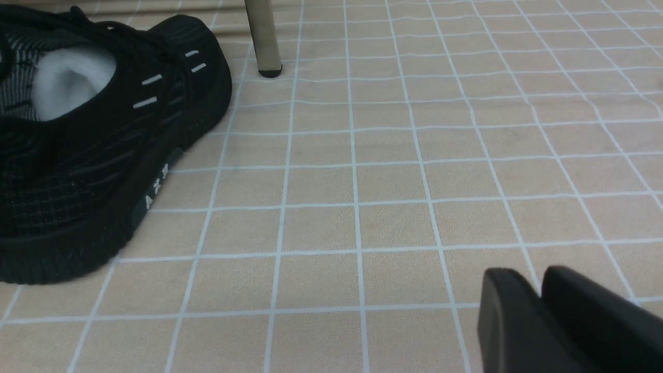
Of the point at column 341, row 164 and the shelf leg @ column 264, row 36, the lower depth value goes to the point at column 341, row 164.
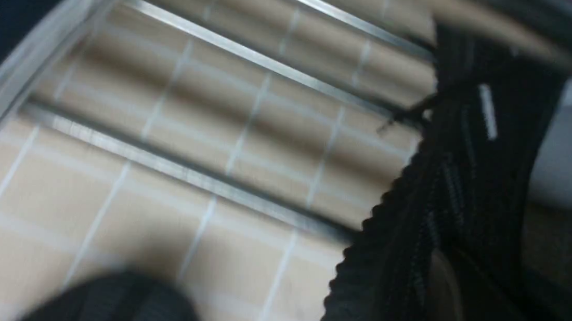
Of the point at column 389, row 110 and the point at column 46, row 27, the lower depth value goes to the point at column 46, row 27.
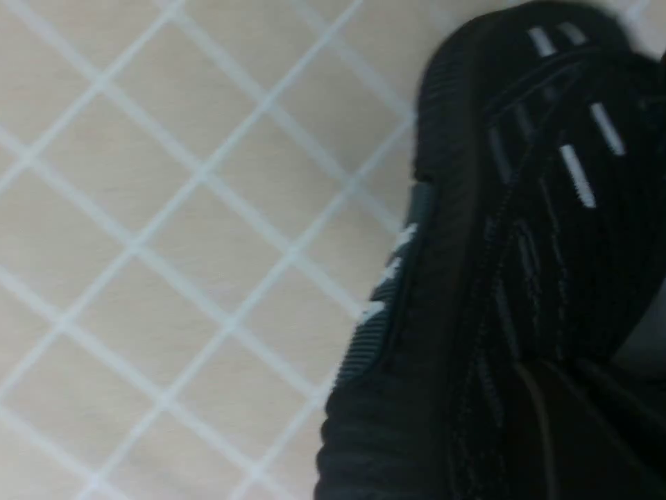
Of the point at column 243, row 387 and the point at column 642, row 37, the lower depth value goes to the point at column 243, row 387.
